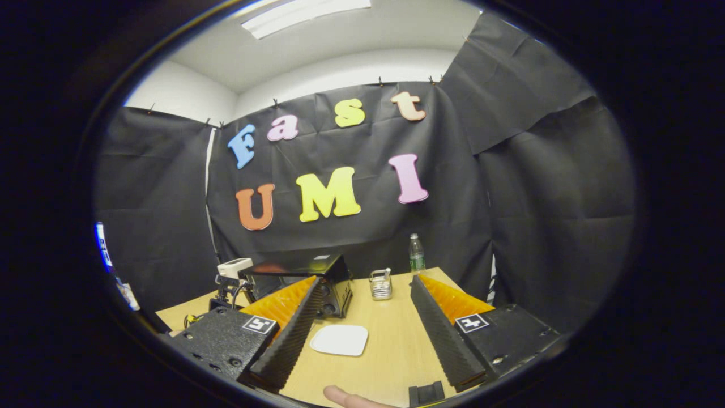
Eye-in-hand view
Q: I need to know: is pixel column 261, row 183 over 300 cm from the camera?
A: No
Q: Quick one: depth of pixel column 259, row 158? (Unit: centimetres)
A: 107.8
Q: Find the distance between pixel column 389, row 175 and the camera. (Unit: centimetres)
A: 99.0
Q: Find the depth of pixel column 230, row 312. (Unit: centimetres)
A: 6.4
Q: Pixel column 318, row 75 — depth? (Unit: centimetres)
A: 126.6
